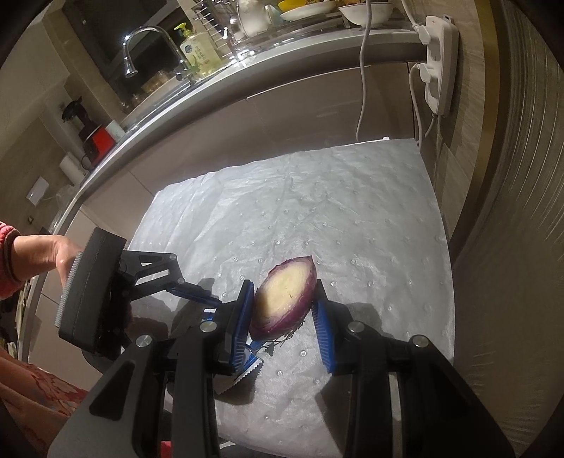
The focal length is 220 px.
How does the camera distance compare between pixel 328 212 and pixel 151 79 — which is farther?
pixel 151 79

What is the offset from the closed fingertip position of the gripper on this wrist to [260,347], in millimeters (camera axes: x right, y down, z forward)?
(-20, 69, 49)

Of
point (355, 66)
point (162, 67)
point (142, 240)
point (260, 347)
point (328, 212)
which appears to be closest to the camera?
point (260, 347)

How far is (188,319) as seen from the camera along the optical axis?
224mm

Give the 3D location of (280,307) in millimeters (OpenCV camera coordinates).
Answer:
(-1, 35, 97)

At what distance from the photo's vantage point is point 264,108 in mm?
357

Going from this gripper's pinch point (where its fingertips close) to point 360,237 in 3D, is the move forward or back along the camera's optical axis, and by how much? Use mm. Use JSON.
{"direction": "forward", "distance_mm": 78}

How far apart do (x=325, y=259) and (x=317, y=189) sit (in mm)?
100

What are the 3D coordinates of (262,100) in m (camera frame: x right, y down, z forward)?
(-0.035, -0.240, 0.343)

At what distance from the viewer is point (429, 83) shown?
0.204m

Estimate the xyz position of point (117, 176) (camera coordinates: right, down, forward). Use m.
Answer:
(-0.544, -0.185, 0.552)

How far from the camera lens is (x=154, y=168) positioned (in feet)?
1.686

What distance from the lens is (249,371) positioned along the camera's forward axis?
16.6cm

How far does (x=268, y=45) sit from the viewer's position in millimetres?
468

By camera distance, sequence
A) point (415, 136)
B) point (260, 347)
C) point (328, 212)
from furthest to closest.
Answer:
point (415, 136)
point (328, 212)
point (260, 347)

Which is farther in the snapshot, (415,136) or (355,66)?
(415,136)

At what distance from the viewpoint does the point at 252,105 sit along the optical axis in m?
0.355

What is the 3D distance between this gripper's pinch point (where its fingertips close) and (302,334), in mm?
72

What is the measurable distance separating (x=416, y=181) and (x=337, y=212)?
4.17 inches

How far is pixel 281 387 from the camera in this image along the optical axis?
151mm

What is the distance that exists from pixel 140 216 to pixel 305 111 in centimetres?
72.9

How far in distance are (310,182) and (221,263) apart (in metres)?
0.155

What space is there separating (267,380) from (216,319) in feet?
0.394

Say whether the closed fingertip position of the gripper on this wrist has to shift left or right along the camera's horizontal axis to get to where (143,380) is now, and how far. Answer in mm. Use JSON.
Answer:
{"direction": "left", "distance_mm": 44}

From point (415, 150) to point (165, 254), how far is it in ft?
1.102

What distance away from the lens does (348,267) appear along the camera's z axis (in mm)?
194

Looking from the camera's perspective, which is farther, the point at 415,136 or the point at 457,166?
the point at 415,136
